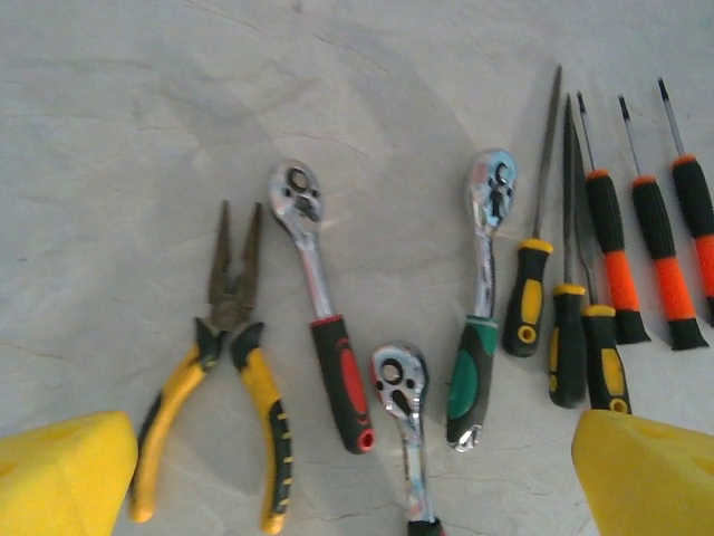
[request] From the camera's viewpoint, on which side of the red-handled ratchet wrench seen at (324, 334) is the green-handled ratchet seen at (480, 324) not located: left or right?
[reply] left
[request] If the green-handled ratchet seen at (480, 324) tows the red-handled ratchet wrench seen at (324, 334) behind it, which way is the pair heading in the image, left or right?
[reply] right
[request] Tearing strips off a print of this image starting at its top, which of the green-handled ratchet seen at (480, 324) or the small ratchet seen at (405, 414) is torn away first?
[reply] the green-handled ratchet
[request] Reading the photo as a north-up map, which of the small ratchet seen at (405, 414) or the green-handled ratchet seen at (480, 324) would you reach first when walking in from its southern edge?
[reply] the small ratchet
